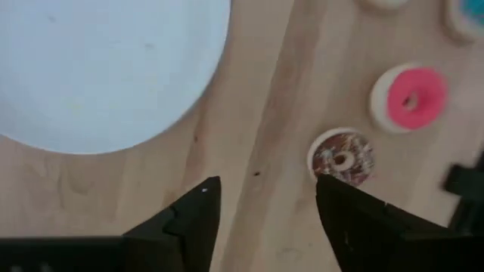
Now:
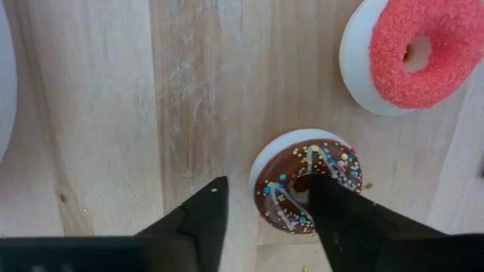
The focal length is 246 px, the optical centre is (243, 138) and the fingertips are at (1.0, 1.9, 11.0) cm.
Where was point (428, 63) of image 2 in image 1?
[416, 107]
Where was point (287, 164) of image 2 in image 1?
[336, 142]
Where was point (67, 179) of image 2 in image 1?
[203, 127]
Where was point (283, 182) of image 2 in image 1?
[333, 151]
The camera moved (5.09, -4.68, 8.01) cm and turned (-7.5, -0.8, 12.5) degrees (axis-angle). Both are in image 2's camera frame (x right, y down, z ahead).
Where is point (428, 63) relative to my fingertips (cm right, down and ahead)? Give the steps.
In image 1: (416, 107)
Lens distortion: small
Without the rotation = (416, 107) rotated by (7.5, 0.8, -12.5) degrees = (413, 34)
Shift in y = 34 - 63 = -29 px
Pixels from centre = 34 - 138 = -104 px
Depth = (focal length * move down - pixels from centre * move ahead) / shift = (246 * (-4.68) - (-104) * 8.01) / (-29) = (-1151.28 - (-833.04)) / (-29) = -318.24 / (-29) = 11.0 cm
Right of the camera = (x - centre x) * depth / focal length = (428 - 243) * 11.0 / 246 = 8.3 cm
Down from the camera = (y - centre y) * depth / focal length = (63 - 138) * 11.0 / 246 = -3.4 cm
Offset = (right, down, depth) - fingertips = (8.3, -3.4, 11.0) - (1.0, 1.9, 11.0) = (7.3, -5.3, 0.0) cm
Is that point where the fingertips would close? no
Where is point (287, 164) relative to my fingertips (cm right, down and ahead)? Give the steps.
In image 1: (336, 142)
Lens distortion: small
Without the rotation = (336, 142) rotated by (7.5, 0.8, -12.5) degrees = (336, 89)
Shift in y = 89 - 164 = -75 px
Pixels from centre = 89 - 138 = -49 px
Depth = (focal length * move down - pixels from centre * move ahead) / shift = (246 * (-4.68) - (-49) * 8.01) / (-75) = (-1151.28 - (-392.49)) / (-75) = -758.79 / (-75) = 10.1 cm
Right of the camera = (x - centre x) * depth / focal length = (287 - 243) * 10.1 / 246 = 1.8 cm
Down from the camera = (y - centre y) * depth / focal length = (164 - 138) * 10.1 / 246 = 1.1 cm
Offset = (right, down, depth) - fingertips = (1.8, 1.1, 10.1) - (1.0, 1.9, 11.0) = (0.8, -0.8, -0.9) cm
Is that point where the fingertips would close? maybe
